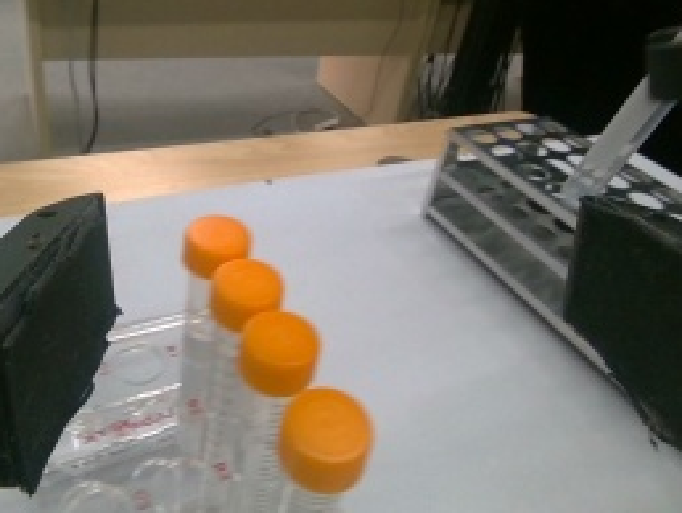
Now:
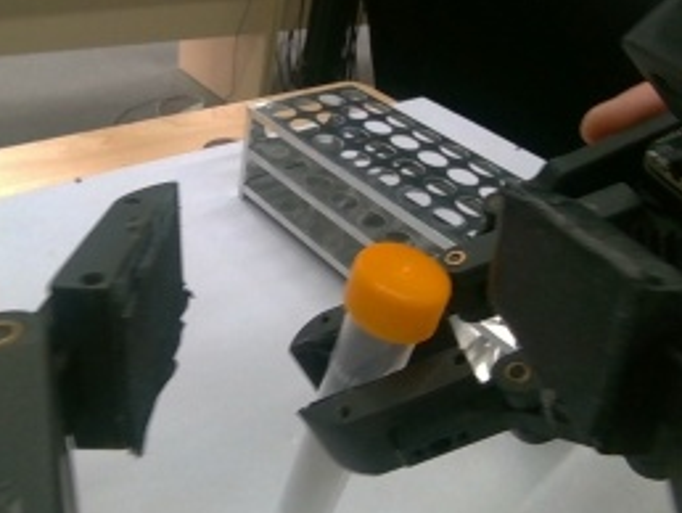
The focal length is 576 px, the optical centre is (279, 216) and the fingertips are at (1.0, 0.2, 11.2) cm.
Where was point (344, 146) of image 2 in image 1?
[550, 178]
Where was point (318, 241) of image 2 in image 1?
[503, 266]
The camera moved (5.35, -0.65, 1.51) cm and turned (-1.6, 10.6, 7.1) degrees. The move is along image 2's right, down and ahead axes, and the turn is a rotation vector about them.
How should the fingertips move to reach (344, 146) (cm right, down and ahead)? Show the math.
Same point in image 1: (550, 178)
Lens distortion: small
Without the rotation = (550, 178) rotated by (1.6, -10.6, -7.1) degrees = (423, 140)
Disparity in x = 423 - 344 = 79 px
Pixels from centre = 423 - 279 = 144 px
Depth = (focal length * move right - pixels from centre * move ahead) / disparity = (576 * 5.35 - 144 * 1.51) / 79 = (3081.6 - 217.44) / 79 = 2864.16 / 79 = 36.3 cm
Right of the camera = (x - centre x) * depth / focal length = (344 - 279) * 36.3 / 576 = 4.1 cm
Down from the camera = (y - centre y) * depth / focal length = (146 - 216) * 36.3 / 576 = -4.4 cm
From the fingertips = (right, down, depth) - fingertips = (4.1, -4.4, 36.3) - (1.0, 0.2, 11.2) = (3.1, -4.6, 25.1) cm
Would closing now pinch that exact spot? no
